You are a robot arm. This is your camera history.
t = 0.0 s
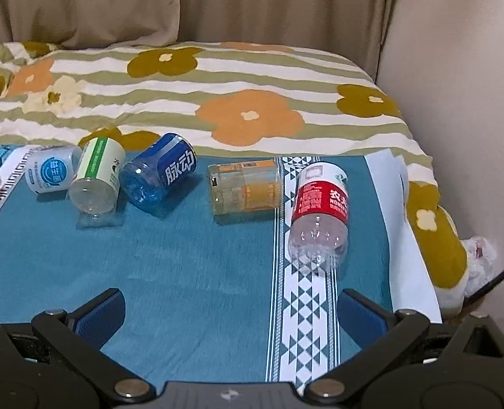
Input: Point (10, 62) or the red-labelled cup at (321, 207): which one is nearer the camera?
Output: the red-labelled cup at (321, 207)
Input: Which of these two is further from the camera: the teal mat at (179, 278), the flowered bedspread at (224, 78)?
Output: the flowered bedspread
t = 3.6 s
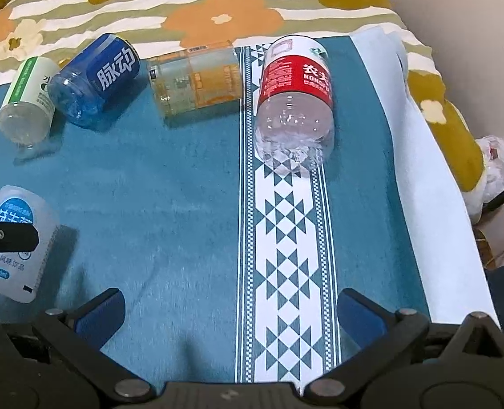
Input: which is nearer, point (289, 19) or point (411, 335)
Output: point (411, 335)
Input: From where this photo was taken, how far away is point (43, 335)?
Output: 68 millimeters
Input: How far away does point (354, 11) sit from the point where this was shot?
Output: 693 millimeters
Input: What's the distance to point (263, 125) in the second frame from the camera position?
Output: 252 millimeters
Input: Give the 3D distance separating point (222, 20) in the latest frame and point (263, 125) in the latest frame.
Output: 591 millimeters
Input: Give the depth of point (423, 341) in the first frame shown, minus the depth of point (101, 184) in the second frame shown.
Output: -188 millimeters
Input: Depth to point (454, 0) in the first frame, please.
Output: 717 millimeters
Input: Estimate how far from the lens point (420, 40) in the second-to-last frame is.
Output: 948 millimeters
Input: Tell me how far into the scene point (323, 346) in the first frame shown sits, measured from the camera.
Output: 292 millimeters
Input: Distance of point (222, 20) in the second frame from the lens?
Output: 701 millimeters
